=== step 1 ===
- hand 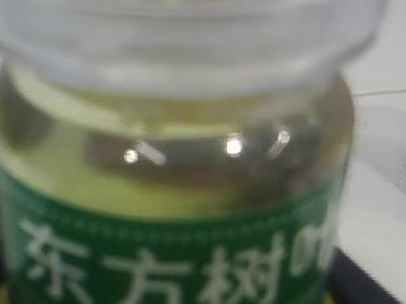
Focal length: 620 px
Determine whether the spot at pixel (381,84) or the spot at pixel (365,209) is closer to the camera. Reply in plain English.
Of the spot at pixel (381,84) and the spot at pixel (365,209), the shallower in depth is the spot at pixel (365,209).

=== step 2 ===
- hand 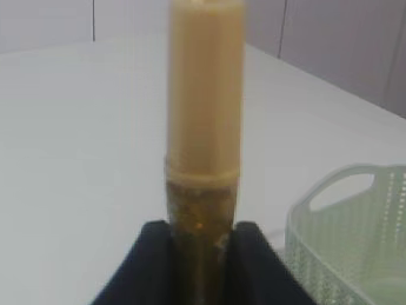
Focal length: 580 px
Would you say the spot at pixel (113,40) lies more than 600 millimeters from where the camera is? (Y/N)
Y

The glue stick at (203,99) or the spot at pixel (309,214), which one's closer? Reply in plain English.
In this photo, of the spot at pixel (309,214) and the glue stick at (203,99), the one closer to the camera is the glue stick at (203,99).

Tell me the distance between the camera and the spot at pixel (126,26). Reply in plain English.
The range from the camera to the spot at pixel (126,26) is 878 millimeters.

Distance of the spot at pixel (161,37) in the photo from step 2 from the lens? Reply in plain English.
The distance between the lens and the spot at pixel (161,37) in the photo from step 2 is 929 millimeters.

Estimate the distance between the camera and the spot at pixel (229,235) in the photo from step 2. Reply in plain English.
Relative to the camera, the spot at pixel (229,235) in the photo from step 2 sits at a depth of 112 millimeters.

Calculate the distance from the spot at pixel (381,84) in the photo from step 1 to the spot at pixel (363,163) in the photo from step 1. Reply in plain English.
The distance from the spot at pixel (381,84) in the photo from step 1 to the spot at pixel (363,163) in the photo from step 1 is 116 millimeters.

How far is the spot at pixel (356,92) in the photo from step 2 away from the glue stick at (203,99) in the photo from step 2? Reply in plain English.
The estimated distance from the glue stick at (203,99) in the photo from step 2 to the spot at pixel (356,92) in the photo from step 2 is 1175 millimeters.

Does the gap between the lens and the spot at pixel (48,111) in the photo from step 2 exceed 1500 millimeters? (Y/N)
N

